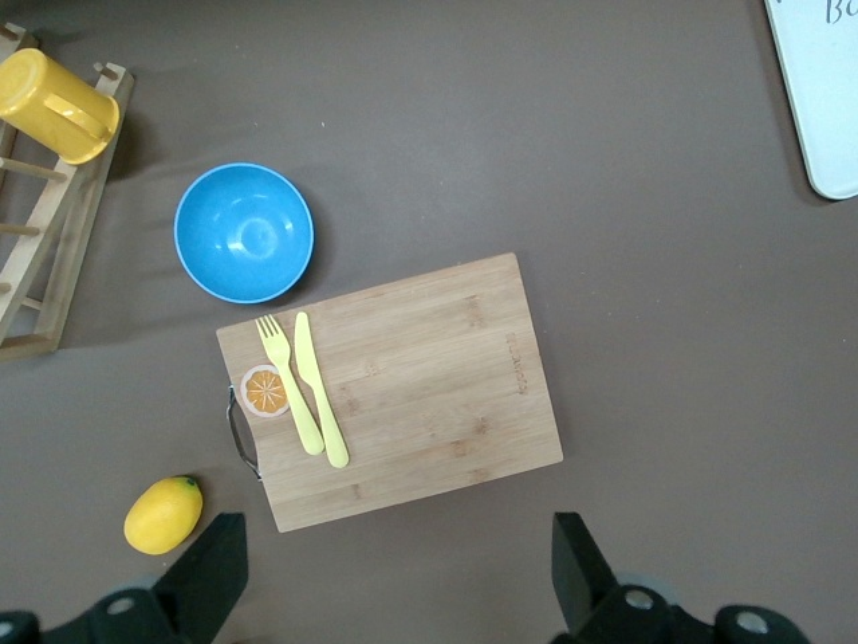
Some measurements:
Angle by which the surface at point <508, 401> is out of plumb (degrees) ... 90
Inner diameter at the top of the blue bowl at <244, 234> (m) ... 0.125
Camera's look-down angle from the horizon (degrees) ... 85
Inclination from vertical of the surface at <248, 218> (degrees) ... 78
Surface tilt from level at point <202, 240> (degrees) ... 45
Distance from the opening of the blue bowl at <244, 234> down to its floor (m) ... 0.038
